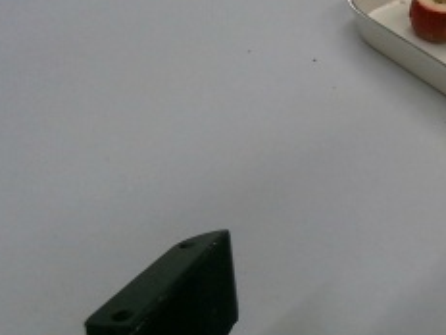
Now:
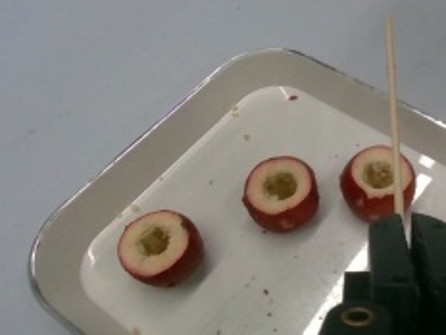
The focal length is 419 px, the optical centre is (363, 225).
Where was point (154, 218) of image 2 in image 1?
out of view
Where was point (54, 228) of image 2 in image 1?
out of view
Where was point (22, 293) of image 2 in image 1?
[314, 32]
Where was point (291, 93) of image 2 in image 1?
out of view
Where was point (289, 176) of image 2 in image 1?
out of view
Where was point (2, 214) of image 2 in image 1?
out of view
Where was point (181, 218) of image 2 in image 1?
out of view
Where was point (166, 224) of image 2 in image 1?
out of view
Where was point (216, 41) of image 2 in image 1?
out of view
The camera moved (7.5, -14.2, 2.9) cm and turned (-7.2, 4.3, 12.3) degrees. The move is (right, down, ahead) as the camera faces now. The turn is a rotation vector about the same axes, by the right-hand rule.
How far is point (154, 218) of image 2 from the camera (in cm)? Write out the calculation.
Same point in image 1: out of view, so can't triangulate
Depth by eye ≈ 15.9 cm
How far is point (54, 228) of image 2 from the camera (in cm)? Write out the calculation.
Same point in image 1: out of view, so can't triangulate
Depth by eye ≈ 16.0 cm
